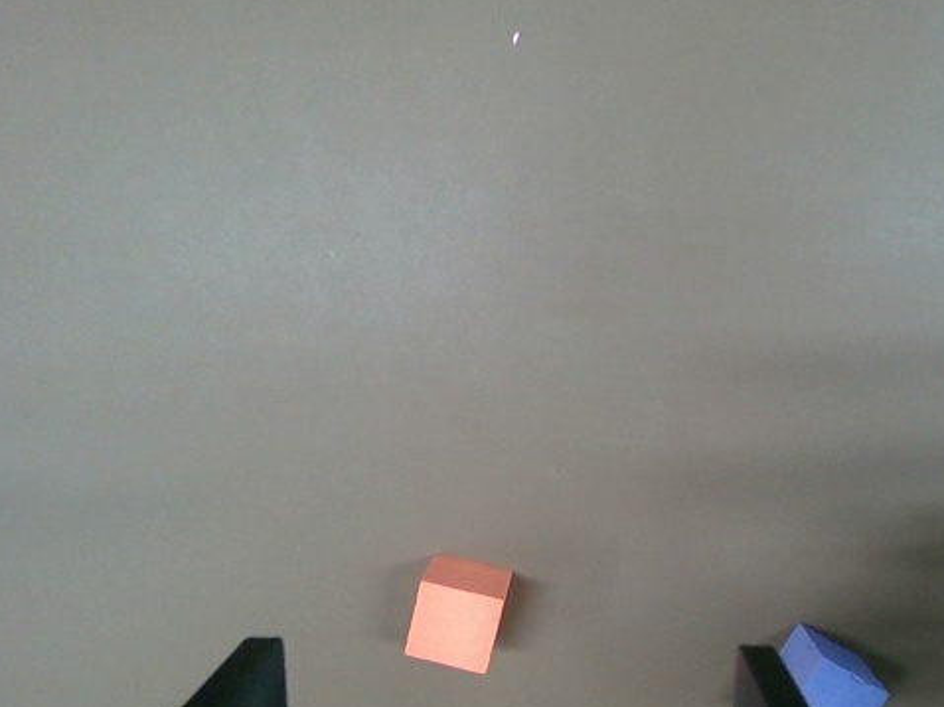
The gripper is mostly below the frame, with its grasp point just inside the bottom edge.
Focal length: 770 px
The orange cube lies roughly 40 centimeters from the fingertips.
